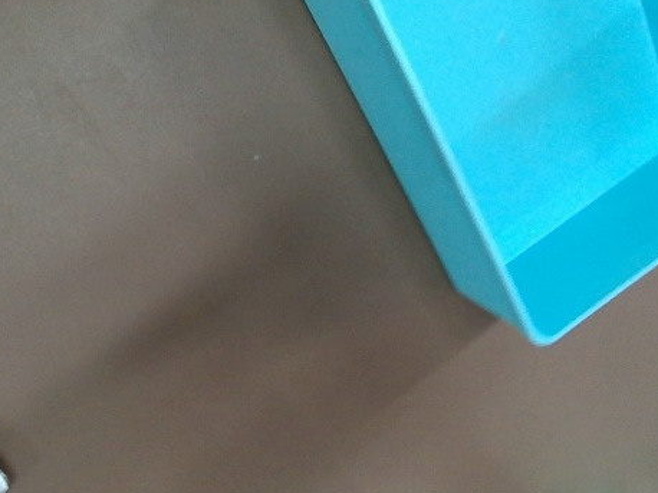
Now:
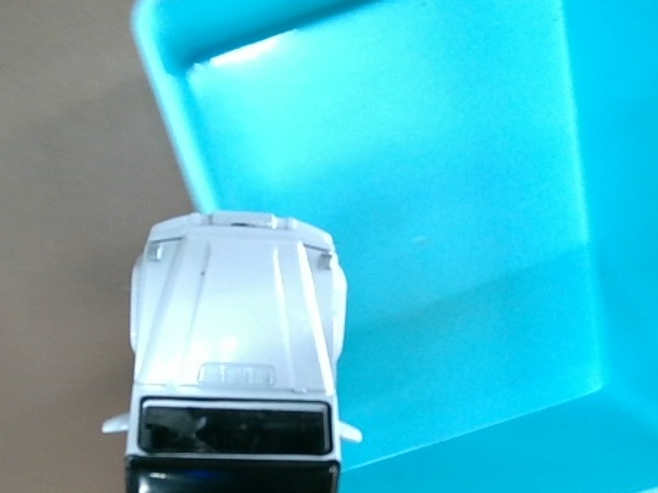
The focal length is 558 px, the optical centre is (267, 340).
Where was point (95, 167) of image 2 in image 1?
[209, 45]
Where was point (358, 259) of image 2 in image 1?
[453, 72]
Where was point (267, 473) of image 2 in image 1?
moved
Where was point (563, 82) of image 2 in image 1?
out of view
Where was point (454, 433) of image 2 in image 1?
[566, 216]
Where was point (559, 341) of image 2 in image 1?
[633, 102]
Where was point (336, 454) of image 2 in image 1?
moved
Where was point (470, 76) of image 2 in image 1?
out of view
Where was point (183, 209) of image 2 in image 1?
[294, 65]
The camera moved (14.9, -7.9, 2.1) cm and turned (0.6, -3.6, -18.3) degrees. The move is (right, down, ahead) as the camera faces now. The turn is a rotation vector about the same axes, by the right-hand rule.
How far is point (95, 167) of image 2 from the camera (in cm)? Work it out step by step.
In image 1: (209, 45)
Lens distortion: small
With the camera's turn undone = (209, 45) rotated by (-0.6, 3.6, 18.3) degrees = (338, 54)
Shift in x = 338 - 95 = 243 px
Pixels from centre = 338 - 267 = 71 px
Depth = (focal length * move right - pixels from centre * move ahead) / shift = (558 * 14.9 - 71 * 2.1) / 243 = (8314.2 - 149.1) / 243 = 8165.1 / 243 = 33.6 cm
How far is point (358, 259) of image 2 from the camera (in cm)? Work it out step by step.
In image 1: (453, 72)
Lens distortion: small
With the camera's turn undone = (453, 72) rotated by (-0.6, 3.6, 18.3) degrees = (568, 151)
Shift in x = 568 - 358 = 210 px
Pixels from centre = 568 - 267 = 301 px
Depth = (focal length * move right - pixels from centre * move ahead) / shift = (558 * 14.9 - 301 * 2.1) / 210 = (8314.2 - 632.1) / 210 = 7682.1 / 210 = 36.6 cm
